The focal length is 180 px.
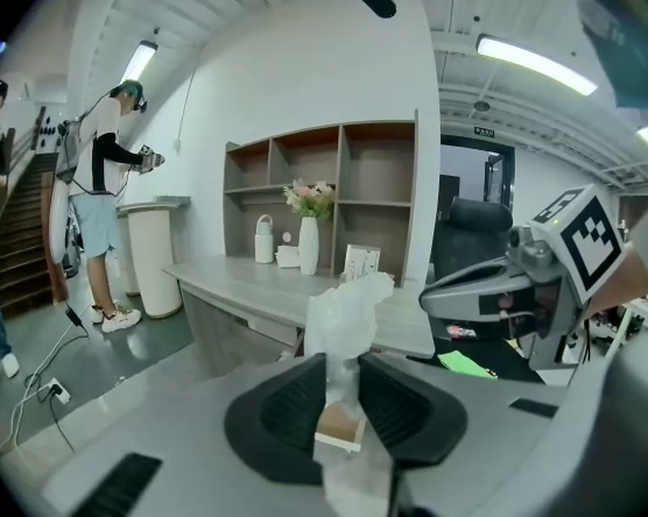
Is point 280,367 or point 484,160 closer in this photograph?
point 280,367

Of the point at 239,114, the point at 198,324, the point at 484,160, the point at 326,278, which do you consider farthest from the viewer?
the point at 484,160

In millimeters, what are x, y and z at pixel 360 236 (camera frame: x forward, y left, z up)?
(699, -148, 89)

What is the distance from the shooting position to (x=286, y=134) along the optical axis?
62.0cm

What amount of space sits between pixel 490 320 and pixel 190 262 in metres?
1.002

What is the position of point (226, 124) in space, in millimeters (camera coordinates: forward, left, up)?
(891, 621, 844)

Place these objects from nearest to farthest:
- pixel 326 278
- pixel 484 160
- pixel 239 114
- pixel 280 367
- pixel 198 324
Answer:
pixel 280 367, pixel 326 278, pixel 198 324, pixel 239 114, pixel 484 160

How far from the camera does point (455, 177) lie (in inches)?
115.76

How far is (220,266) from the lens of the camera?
0.713 metres

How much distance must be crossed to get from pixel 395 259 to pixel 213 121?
4.694 ft

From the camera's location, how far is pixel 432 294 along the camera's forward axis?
152 millimetres

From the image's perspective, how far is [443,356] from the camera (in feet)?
1.753

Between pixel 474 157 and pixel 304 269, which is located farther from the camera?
pixel 474 157

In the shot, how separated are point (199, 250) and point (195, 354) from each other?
76.4 cm

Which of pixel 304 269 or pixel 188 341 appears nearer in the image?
pixel 304 269

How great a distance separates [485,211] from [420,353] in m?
0.896

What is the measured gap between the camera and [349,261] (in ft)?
1.561

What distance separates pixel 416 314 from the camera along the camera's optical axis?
37.6 centimetres

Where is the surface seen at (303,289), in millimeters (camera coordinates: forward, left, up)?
(517, 61, -92)

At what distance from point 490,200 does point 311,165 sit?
3.805 metres

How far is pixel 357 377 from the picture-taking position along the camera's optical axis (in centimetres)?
10.0

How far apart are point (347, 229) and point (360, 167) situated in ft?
0.850

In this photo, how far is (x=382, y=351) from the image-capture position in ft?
0.899
